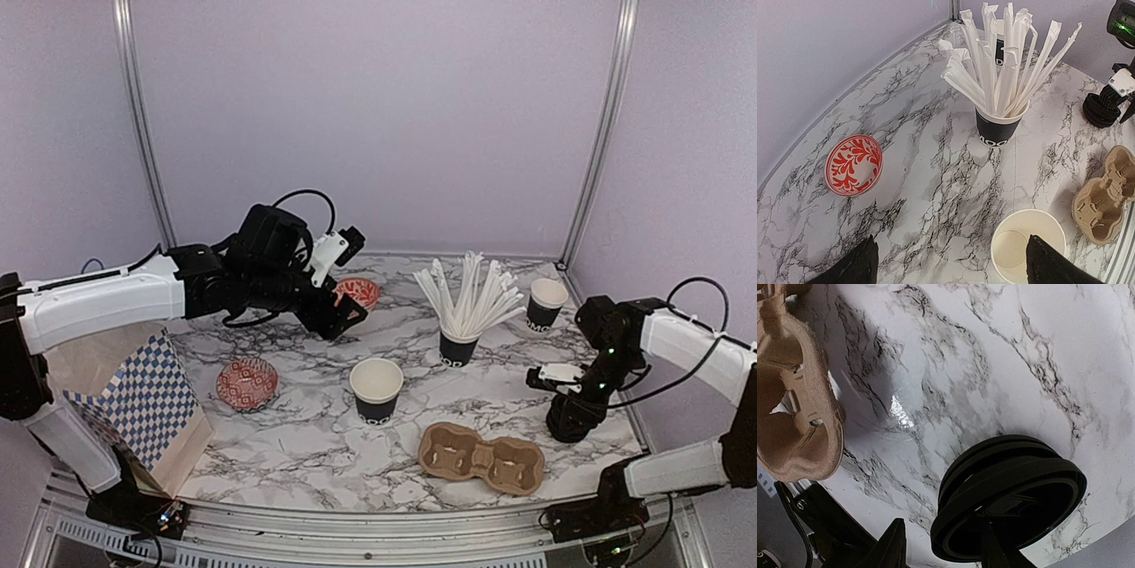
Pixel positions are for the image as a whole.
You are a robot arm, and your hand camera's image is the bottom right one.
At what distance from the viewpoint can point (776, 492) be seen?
0.621 ft

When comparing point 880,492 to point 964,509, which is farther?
point 880,492

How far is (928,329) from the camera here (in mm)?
115

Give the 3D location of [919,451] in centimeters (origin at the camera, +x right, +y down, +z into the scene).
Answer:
(-1.5, 1.9, 14.3)

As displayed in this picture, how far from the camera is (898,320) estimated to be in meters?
0.115

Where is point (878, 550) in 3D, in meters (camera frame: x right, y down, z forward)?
(-0.024, 0.047, 0.065)

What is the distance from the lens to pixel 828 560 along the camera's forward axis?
160 mm

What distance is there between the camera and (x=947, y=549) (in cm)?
9.2

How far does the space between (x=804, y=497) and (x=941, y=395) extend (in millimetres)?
187

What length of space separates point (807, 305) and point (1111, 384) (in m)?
0.236

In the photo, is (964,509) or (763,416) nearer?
(964,509)

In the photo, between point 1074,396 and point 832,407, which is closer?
point 832,407

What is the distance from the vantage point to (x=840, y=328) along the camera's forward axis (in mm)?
118

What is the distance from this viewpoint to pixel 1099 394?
11.6 centimetres

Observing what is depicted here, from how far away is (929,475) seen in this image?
0.490 ft

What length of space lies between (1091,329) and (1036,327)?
0.044 m

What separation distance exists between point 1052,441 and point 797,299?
8.80 inches
